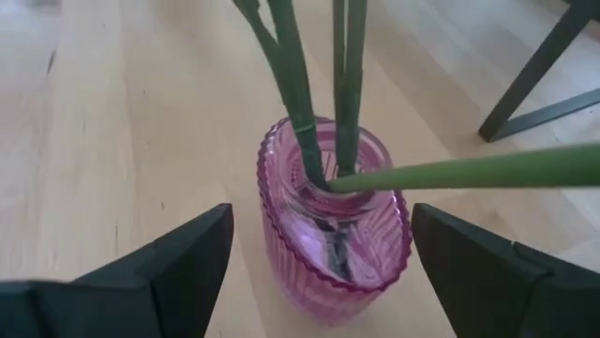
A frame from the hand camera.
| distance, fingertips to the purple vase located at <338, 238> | 14 millimetres |
